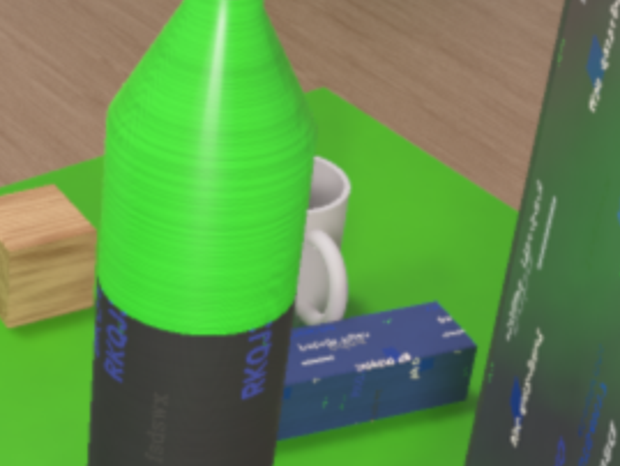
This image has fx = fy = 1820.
(1) What is the Euclidean distance between the surface at x=268, y=397 and the bottle at pixel x=197, y=287? Roughly is fine.
Solution: 79 millimetres
(2) What is the Euclidean distance between the surface at x=300, y=354 and the block at pixel x=31, y=254? Roughly is fine.
Solution: 161 millimetres
(3) What is the Euclidean distance between the surface at x=79, y=222 and the surface at x=153, y=347? Roughly is fine.
Solution: 257 millimetres
(4) What is the Euclidean distance between the surface at x=77, y=128 and the surface at x=254, y=340? Roughly is fine.
Solution: 1730 millimetres
(5) What's the z-distance of the surface at x=79, y=222 from the camera? Roughly is fine.
Solution: 1015 millimetres
